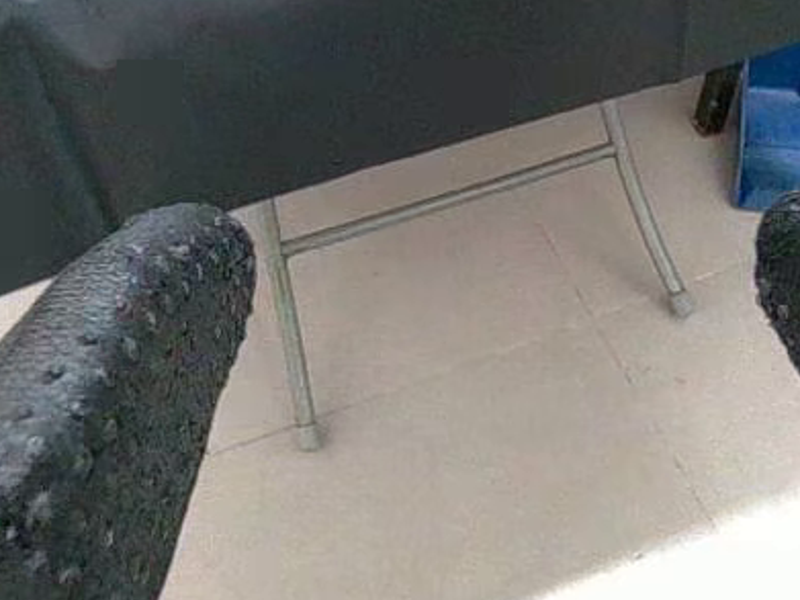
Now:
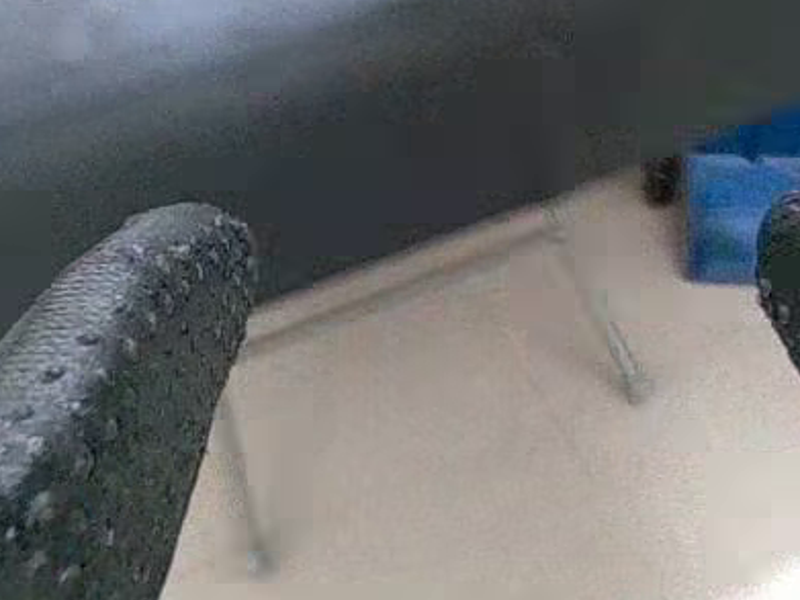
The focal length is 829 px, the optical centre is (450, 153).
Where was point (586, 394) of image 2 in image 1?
[630, 306]
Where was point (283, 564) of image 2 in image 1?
[335, 438]
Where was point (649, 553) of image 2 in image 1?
[682, 456]
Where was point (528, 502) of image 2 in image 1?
[570, 401]
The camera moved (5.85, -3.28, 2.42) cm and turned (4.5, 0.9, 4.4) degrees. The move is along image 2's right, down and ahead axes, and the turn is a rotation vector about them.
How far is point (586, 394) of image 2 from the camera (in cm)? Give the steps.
In image 1: (630, 306)
Lens distortion: small
Without the rotation = (630, 306) rotated by (-4.5, -0.9, -4.4) degrees = (633, 360)
Shift in x = 633 - 586 = 47 px
Pixels from centre = 633 - 450 = 183 px
Depth = (focal length * move right - pixels from centre * move ahead) / shift = (829 * 5.85 - 183 * 2.42) / 47 = (4849.65 - 442.86) / 47 = 4406.79 / 47 = 93.8 cm
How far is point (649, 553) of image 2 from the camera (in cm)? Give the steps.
In image 1: (682, 456)
Lens distortion: small
Without the rotation = (682, 456) rotated by (-4.5, -0.9, -4.4) degrees = (701, 511)
Shift in x = 701 - 649 = 52 px
Pixels from centre = 701 - 450 = 251 px
Depth = (focal length * move right - pixels from centre * move ahead) / shift = (829 * 5.85 - 251 * 2.42) / 52 = (4849.65 - 607.42) / 52 = 4242.23 / 52 = 81.6 cm
